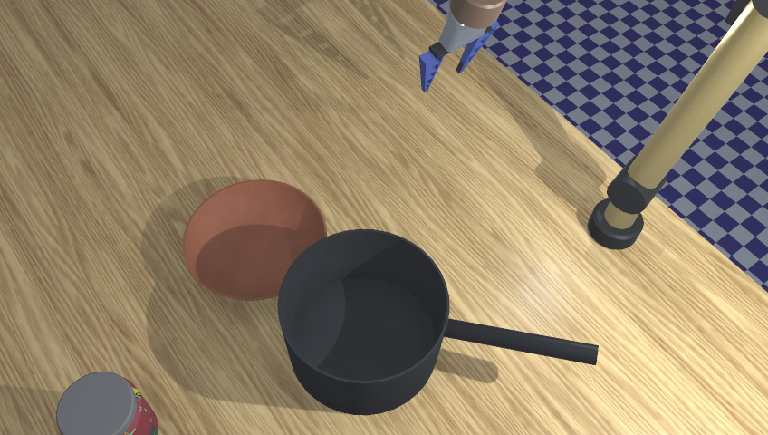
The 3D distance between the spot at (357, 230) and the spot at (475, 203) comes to 243mm.
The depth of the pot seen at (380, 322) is 914mm.
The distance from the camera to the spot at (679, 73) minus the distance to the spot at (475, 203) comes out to 1162mm.
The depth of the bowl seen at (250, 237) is 982mm.
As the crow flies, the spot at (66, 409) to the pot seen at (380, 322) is 383mm.
